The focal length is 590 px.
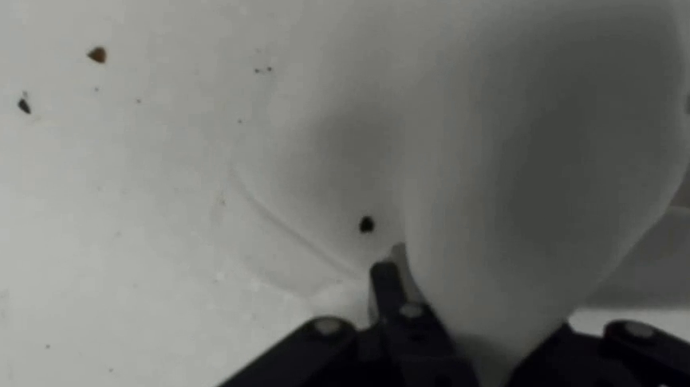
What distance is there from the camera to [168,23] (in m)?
0.176

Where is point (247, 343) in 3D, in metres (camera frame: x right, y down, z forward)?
(-0.034, 0.053, 0.203)

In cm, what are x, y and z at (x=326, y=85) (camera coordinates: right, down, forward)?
(-0.5, -3.1, 17.1)

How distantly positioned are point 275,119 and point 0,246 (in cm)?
10.9

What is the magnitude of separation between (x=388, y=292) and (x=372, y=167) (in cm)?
4.7

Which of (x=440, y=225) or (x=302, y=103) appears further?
(x=302, y=103)

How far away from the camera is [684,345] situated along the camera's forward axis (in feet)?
0.383

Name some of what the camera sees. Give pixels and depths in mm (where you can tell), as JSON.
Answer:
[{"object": "tray", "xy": [81, 214], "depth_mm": 194}, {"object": "brown fleck", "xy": [97, 54], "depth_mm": 180}, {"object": "white towel", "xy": [553, 150]}, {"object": "dark crumb", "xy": [25, 104], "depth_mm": 186}]

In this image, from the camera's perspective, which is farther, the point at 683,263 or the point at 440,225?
the point at 683,263

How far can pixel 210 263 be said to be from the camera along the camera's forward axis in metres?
0.196

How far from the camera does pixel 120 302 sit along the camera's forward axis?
0.663ft

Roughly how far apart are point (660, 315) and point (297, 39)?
14.4cm

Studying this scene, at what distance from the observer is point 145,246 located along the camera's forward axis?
0.196 metres

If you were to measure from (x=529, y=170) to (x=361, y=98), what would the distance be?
2.27 inches

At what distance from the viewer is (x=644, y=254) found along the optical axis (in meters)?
0.185

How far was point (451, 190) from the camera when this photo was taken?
13.4 centimetres

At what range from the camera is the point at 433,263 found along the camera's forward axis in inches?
5.24
